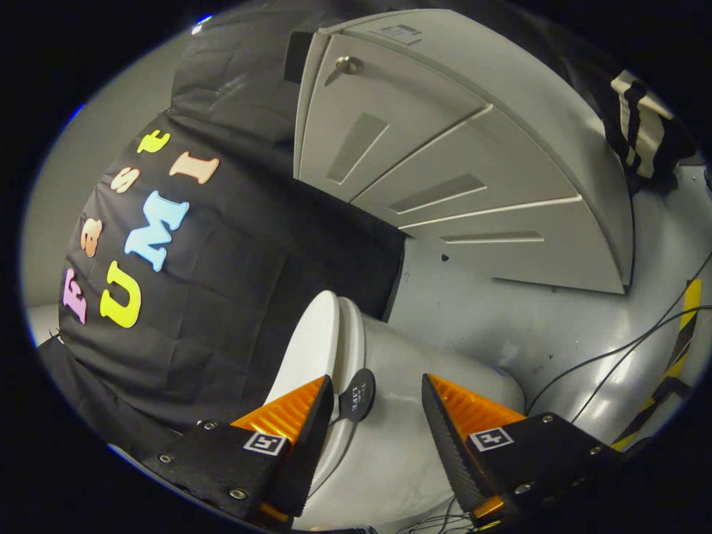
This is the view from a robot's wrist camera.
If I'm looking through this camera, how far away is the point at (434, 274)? Approx. 82.6 cm
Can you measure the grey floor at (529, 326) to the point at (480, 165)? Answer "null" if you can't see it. Approx. 43.5 cm
